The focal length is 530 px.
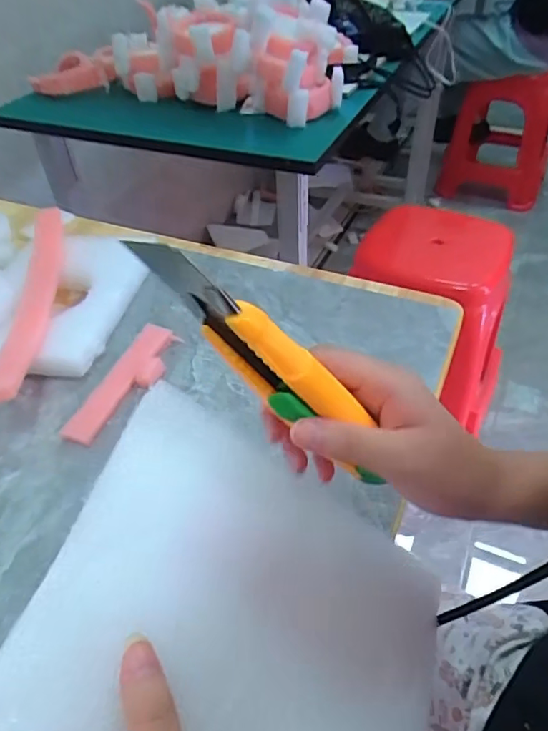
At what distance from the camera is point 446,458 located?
0.24 meters

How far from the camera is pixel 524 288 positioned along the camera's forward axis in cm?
163.9

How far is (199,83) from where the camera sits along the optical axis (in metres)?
0.81

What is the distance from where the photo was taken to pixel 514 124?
2259 millimetres

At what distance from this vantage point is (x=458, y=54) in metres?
1.49

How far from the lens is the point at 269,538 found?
264 mm

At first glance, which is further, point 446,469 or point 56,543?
point 56,543

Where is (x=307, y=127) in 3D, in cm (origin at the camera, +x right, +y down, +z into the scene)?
(5.2, -36.4, 81.0)

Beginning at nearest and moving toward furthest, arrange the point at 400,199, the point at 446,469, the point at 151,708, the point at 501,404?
the point at 151,708 → the point at 446,469 → the point at 501,404 → the point at 400,199

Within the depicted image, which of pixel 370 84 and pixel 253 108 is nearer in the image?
pixel 253 108

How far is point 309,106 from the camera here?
0.80 metres

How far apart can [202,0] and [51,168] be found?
0.41m

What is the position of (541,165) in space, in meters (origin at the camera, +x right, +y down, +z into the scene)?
(1.043, -0.781, 2.067)

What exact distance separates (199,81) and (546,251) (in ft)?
4.57

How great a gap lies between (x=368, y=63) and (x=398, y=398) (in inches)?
35.43

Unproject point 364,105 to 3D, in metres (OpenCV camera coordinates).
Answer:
(0.151, -0.435, 0.885)

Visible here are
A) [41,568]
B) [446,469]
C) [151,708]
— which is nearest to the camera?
[151,708]

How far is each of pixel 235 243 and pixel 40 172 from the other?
844mm

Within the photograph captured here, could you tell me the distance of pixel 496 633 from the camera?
0.48 m

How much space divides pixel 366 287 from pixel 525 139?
71.39 inches

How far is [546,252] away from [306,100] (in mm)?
1285

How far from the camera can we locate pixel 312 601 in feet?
0.86

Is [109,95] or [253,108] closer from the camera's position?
[253,108]
